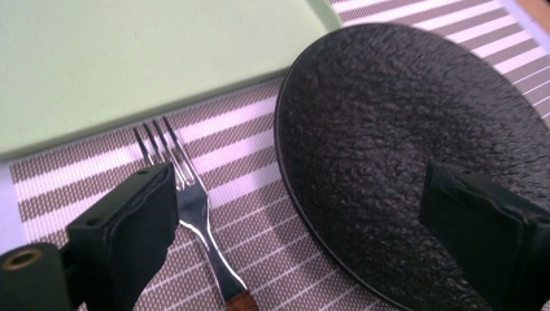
In this picture, how far from the camera is the plate at 389,149? A rough figure will do.
19cm
Pick the nearer of the point at 526,263 and the point at 392,242.
the point at 526,263
Locate the fork with one point.
195,207
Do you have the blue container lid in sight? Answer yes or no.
no
